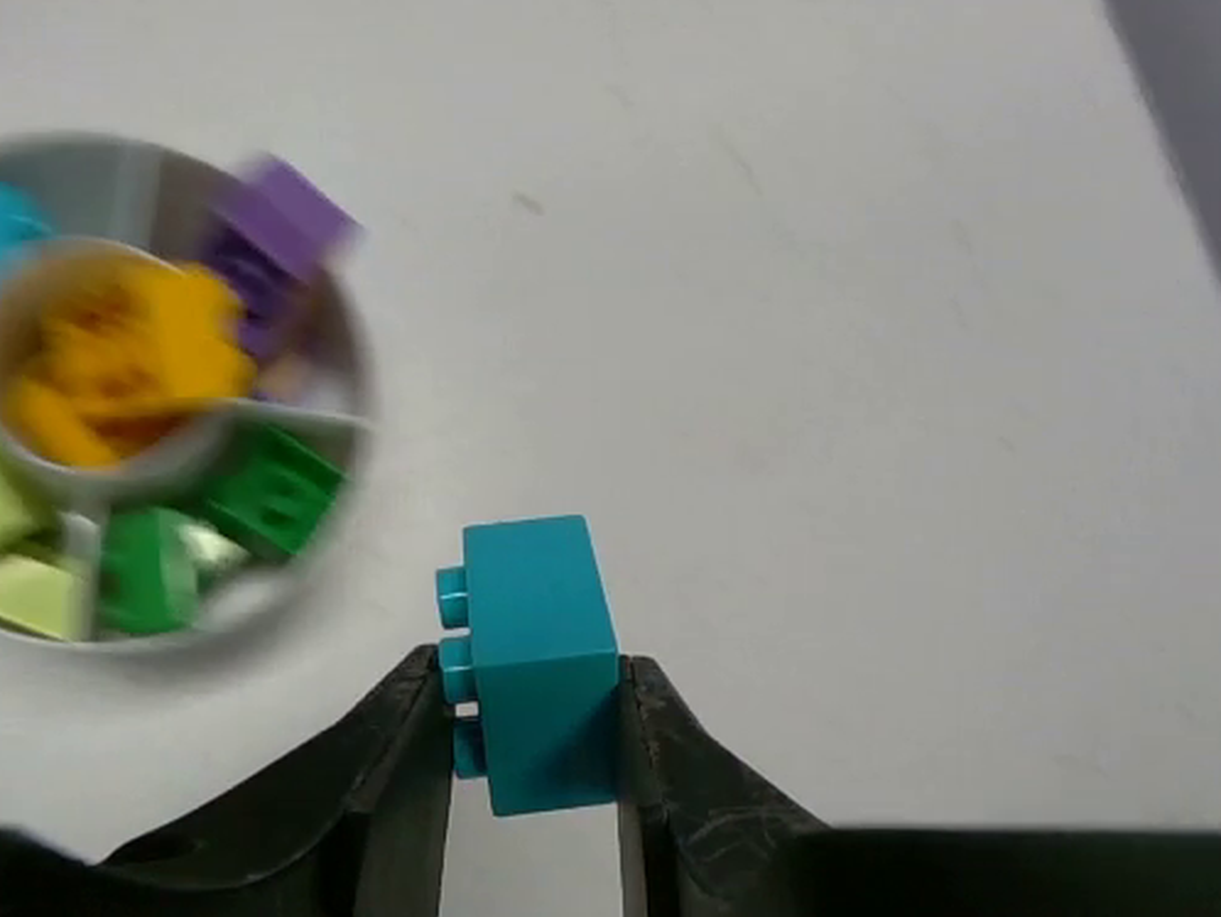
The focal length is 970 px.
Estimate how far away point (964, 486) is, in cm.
47.7
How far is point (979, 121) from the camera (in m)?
0.510
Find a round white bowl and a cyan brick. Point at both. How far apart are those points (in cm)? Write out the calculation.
Round white bowl: pixel (334, 469), depth ≈ 29.4 cm
Cyan brick: pixel (538, 658), depth ≈ 13.2 cm
Difference across the image ≈ 8.0 cm
Depth difference = 29.4 - 13.2 = 16.2 cm
Total distance = sqrt(difference across the image^2 + depth difference^2) = sqrt(8.0^2 + 16.2^2) = 18.1 cm
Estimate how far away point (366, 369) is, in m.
0.294
